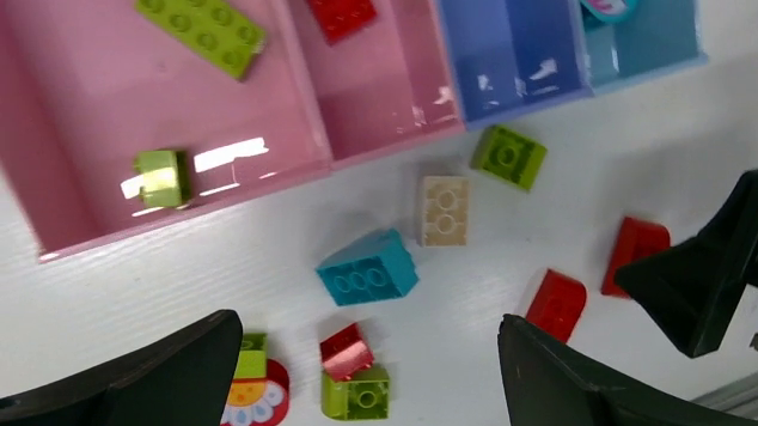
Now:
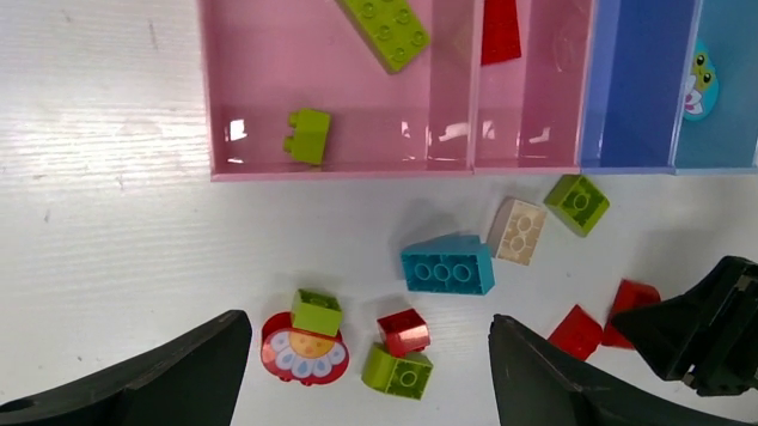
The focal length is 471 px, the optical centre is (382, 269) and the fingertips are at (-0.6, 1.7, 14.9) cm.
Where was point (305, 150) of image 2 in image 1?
[160, 194]
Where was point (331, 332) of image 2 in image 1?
[259, 373]
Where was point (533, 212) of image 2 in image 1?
[453, 184]
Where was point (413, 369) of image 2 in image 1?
[369, 388]
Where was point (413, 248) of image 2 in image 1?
[329, 260]
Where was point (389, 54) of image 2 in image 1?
[221, 63]
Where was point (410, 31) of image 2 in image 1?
[234, 30]
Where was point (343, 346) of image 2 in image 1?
[279, 384]
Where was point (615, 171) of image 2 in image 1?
[518, 113]
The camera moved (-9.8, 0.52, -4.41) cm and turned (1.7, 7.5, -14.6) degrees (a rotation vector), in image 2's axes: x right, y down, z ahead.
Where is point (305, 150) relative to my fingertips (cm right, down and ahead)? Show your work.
In image 1: (160, 194)
Lens distortion: small
With the camera's turn undone = (160, 194) rotated by (-1.7, -7.5, 14.6) degrees = (109, 138)
Shift in x = 109 - 305 = -196 px
Pixels from centre = 109 - 382 = -273 px
Depth = (focal length * move right - pixels from centre * move ahead) / shift = (471 * (-9.8) - (-273) * (-4.41)) / (-196) = (-4615.8 - 1203.93) / (-196) = -5819.73 / (-196) = 29.7 cm
Right of the camera = (x - centre x) * depth / focal length = (305 - 382) * 29.7 / 471 = -4.9 cm
Down from the camera = (y - centre y) * depth / focal length = (150 - 269) * 29.7 / 471 = -7.5 cm
Offset = (right, down, depth) - fingertips = (-4.9, -7.5, 29.7) - (-0.6, 1.7, 14.9) = (-4.3, -9.2, 14.8) cm
If I closed now, would that point be between the fingertips? no
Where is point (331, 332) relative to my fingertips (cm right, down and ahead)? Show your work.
In image 1: (259, 373)
Lens distortion: small
With the camera's turn undone = (259, 373) rotated by (-1.7, -7.5, 14.6) degrees = (164, 349)
Shift in x = 164 - 331 = -167 px
Pixels from centre = 164 - 382 = -218 px
Depth = (focal length * move right - pixels from centre * move ahead) / shift = (471 * (-9.8) - (-218) * (-4.41)) / (-167) = (-4615.8 - 961.38) / (-167) = -5577.18 / (-167) = 33.4 cm
Right of the camera = (x - centre x) * depth / focal length = (331 - 382) * 33.4 / 471 = -3.6 cm
Down from the camera = (y - centre y) * depth / focal length = (332 - 269) * 33.4 / 471 = 4.5 cm
Offset = (right, down, depth) - fingertips = (-3.6, 4.5, 33.4) - (-0.6, 1.7, 14.9) = (-3.0, 2.8, 18.5) cm
If I closed now, would that point be between the fingertips? no
